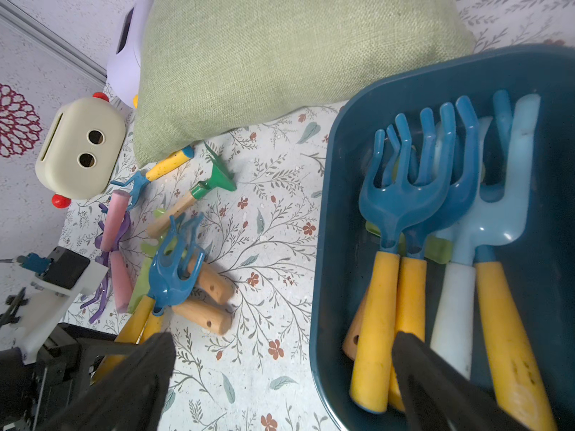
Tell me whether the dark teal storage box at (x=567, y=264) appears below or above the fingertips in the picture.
In the picture, the dark teal storage box at (x=567, y=264) is above the fingertips.
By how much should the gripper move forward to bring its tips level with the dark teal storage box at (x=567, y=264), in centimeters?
The dark teal storage box at (x=567, y=264): 6.9 centimeters.
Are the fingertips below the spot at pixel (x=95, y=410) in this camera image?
No.
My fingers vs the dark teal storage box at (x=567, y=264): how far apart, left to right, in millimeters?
For the dark teal storage box at (x=567, y=264): 190 millimeters to the right.
